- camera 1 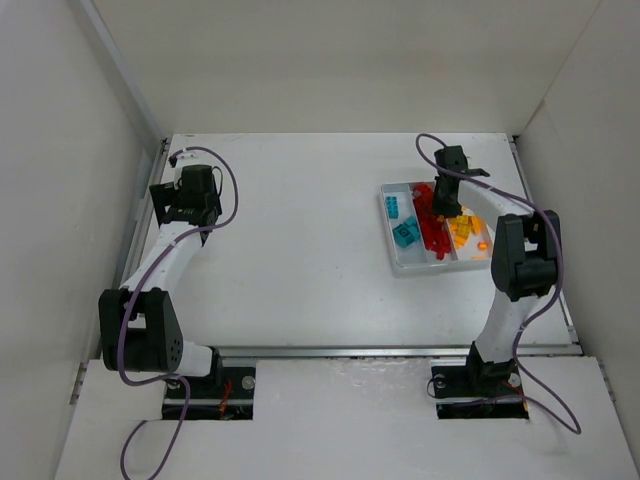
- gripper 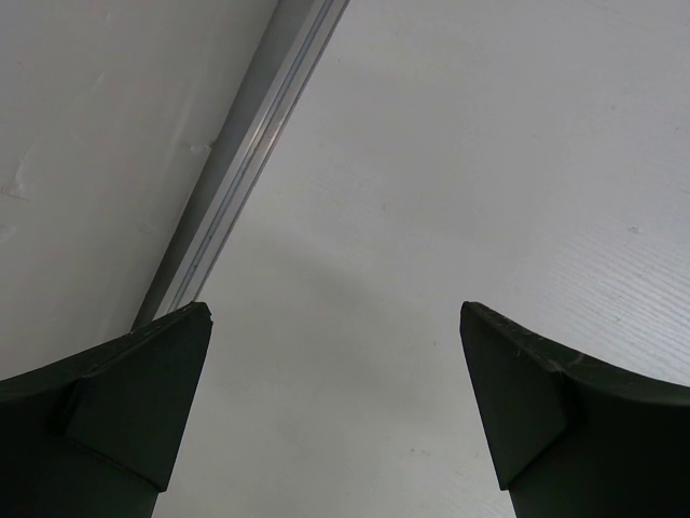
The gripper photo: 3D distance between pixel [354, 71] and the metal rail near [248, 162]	4.7 inches.
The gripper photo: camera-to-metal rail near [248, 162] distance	14.6 inches.
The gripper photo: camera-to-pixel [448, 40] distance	11.7 inches.
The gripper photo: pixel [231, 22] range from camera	14.5 inches.
